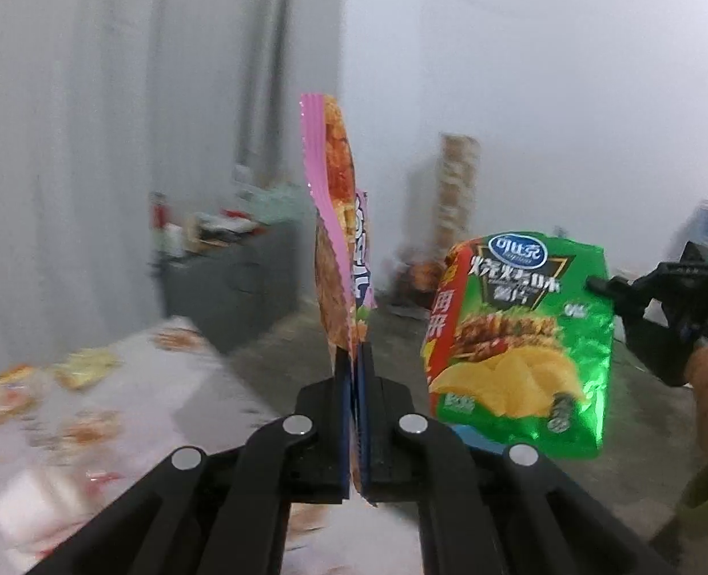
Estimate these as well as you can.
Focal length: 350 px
Operator: Determine whether pixel [247, 343] or pixel [438, 161] is closer to the camera.
Robot: Pixel [247, 343], I think.
Operator: How far does pixel [261, 264] lie from the point of view of this shot?
Robot: Pixel [261, 264] sits about 1.27 meters away.
Operator: Tell me which of pixel [99, 500] and pixel [379, 255] is more distant from the lens.
Robot: Pixel [379, 255], I'd say.
Operator: I'd like the distance from the camera to pixel [407, 25].
Robot: Pixel [407, 25] sits about 1.36 meters away.
